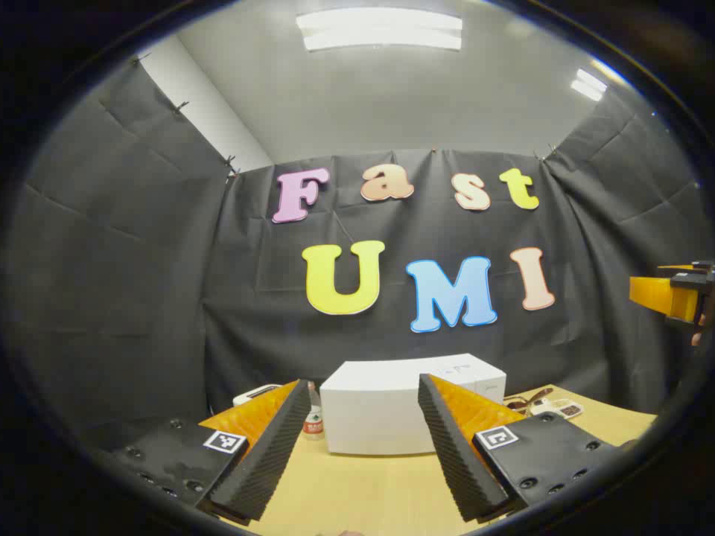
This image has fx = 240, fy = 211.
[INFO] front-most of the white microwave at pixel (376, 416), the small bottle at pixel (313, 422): The white microwave
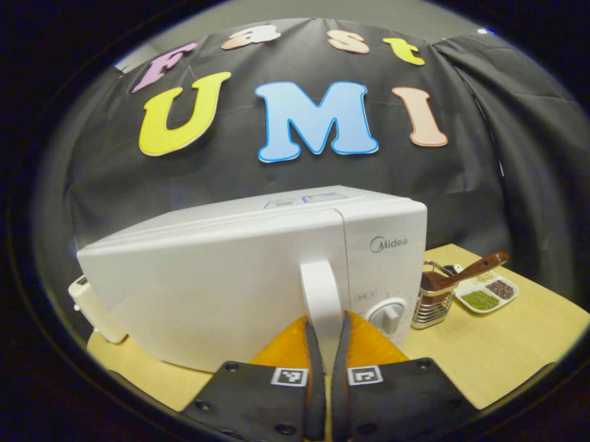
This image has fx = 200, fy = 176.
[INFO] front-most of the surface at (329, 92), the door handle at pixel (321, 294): The door handle at pixel (321, 294)
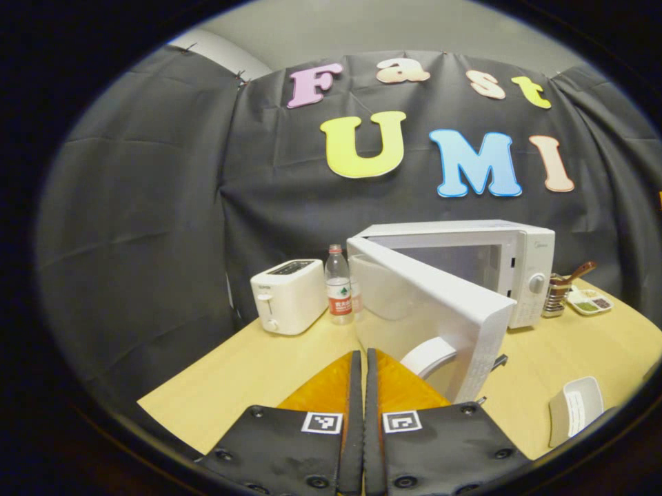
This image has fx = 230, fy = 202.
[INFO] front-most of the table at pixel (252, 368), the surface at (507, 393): The surface at (507, 393)
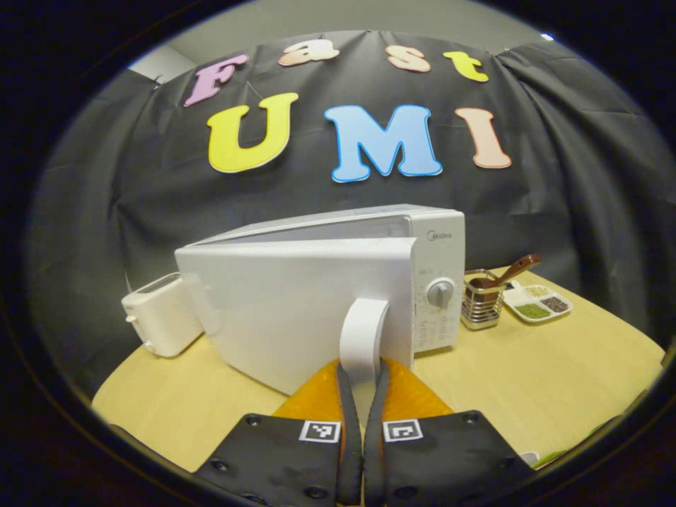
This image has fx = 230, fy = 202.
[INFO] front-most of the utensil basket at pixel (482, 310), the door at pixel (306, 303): The door
